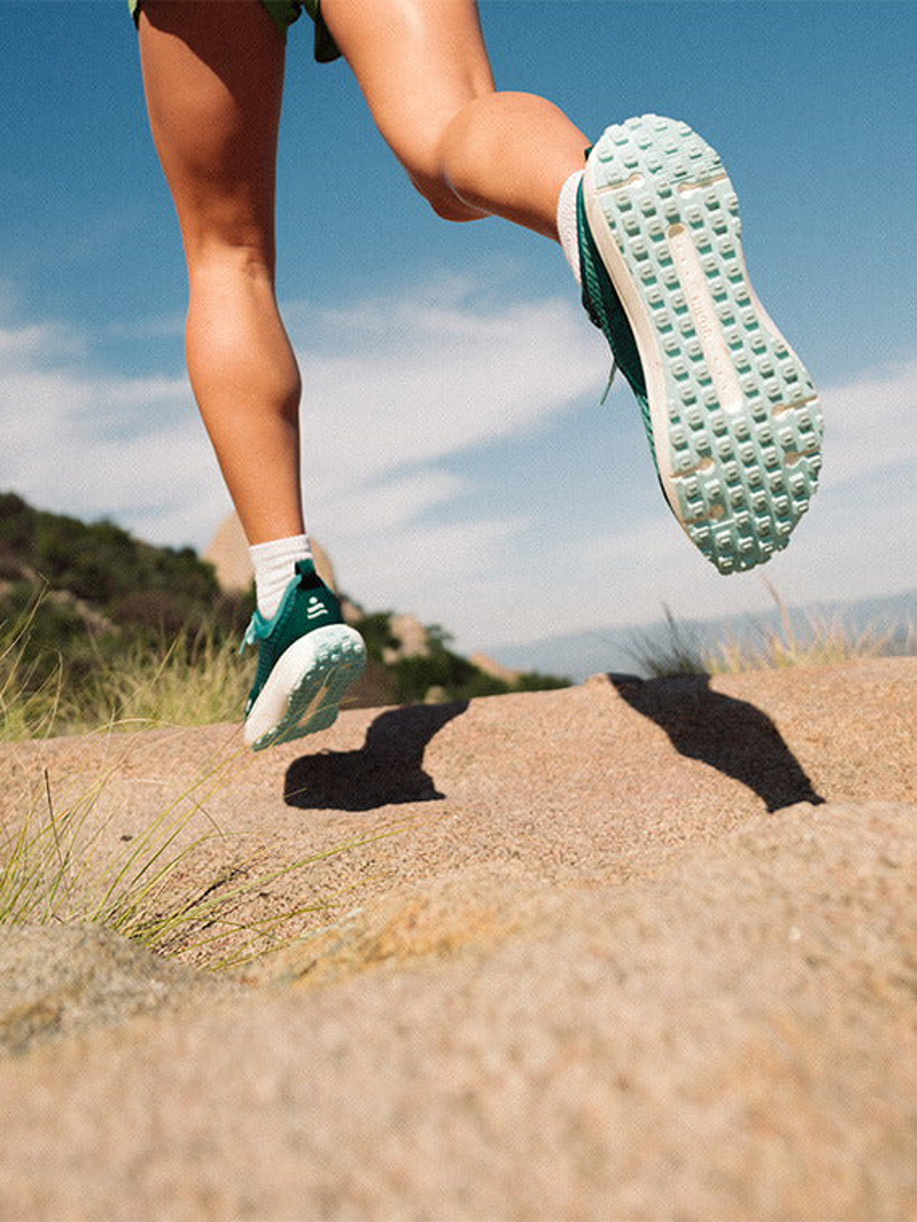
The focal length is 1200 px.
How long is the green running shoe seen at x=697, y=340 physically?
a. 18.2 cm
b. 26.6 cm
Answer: b.
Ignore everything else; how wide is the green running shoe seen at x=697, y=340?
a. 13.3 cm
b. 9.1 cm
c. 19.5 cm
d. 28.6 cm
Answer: b.
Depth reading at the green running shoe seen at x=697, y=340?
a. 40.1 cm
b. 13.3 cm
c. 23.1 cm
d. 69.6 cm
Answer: d.
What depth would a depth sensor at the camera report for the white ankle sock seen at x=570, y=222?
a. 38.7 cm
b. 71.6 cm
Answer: b.
